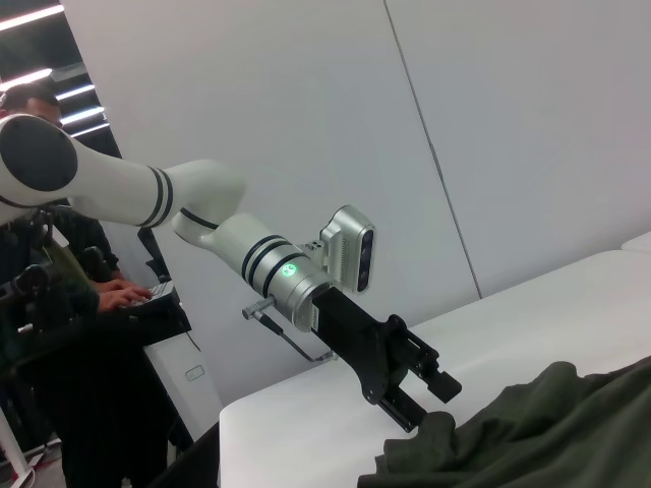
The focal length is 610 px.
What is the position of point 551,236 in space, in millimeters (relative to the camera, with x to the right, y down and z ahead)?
(320, -15, 901)

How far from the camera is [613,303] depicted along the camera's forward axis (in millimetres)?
671

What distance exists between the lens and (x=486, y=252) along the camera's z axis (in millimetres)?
889

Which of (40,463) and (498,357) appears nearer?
(498,357)

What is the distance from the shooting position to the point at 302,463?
0.560 meters

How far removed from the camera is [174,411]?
1728 millimetres

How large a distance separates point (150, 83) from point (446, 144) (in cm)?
41.0

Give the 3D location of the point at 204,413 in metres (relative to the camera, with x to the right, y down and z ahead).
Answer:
(-0.351, 0.463, 1.717)

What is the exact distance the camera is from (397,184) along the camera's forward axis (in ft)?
2.839

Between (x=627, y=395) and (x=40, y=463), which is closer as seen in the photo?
(x=627, y=395)

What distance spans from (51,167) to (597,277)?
0.637m

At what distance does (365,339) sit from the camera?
0.513 m

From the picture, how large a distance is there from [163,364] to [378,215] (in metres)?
1.051

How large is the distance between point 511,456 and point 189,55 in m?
0.639

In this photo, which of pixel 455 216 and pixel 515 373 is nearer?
pixel 515 373

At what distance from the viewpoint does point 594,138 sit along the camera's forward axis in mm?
901

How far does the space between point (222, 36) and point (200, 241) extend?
1.121 feet

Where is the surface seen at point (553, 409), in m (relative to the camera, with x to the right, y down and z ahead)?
(0.162, 0.119, 0.455)

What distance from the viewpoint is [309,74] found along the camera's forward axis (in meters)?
0.838

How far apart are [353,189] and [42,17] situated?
4499 millimetres

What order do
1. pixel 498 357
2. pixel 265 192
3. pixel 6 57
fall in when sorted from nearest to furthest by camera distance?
pixel 498 357, pixel 265 192, pixel 6 57

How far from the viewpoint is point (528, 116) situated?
885 millimetres

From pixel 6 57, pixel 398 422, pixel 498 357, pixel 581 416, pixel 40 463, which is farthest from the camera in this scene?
pixel 6 57
